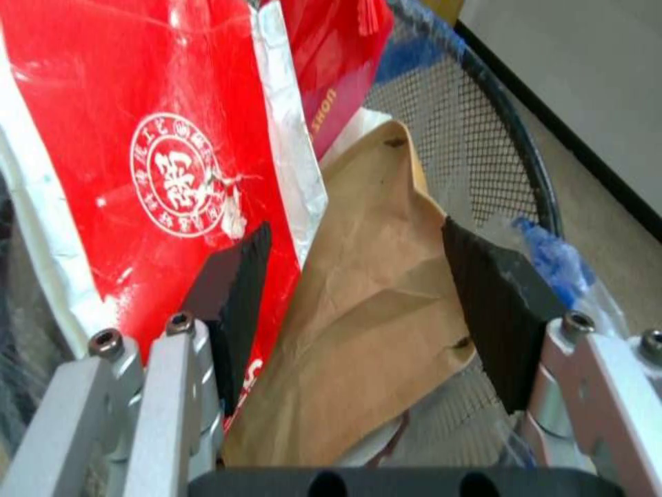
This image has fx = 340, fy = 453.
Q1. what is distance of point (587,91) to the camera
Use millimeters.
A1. Around 1247 mm.

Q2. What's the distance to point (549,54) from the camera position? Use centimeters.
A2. It's 134.1 cm away.

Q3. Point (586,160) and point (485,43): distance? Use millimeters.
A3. Looks like 611 mm.

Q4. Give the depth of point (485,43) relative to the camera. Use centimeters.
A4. Roughly 156.0 cm.

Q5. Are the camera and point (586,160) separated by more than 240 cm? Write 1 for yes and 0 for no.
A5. 0

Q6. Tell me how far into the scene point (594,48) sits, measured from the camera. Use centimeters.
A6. I'd estimate 122.2 cm.

